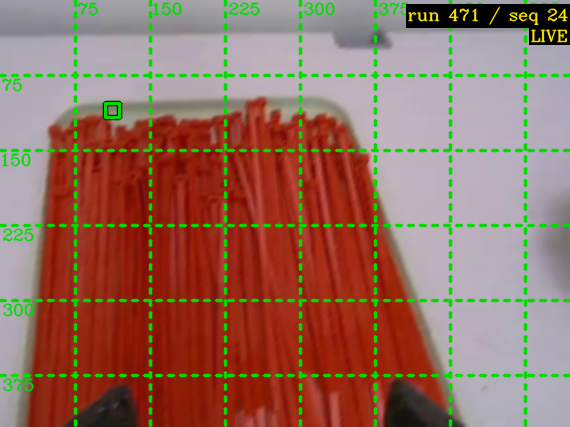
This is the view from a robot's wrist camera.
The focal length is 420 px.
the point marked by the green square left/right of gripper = Left
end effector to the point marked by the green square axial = 0.320 m
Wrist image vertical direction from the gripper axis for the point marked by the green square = Up
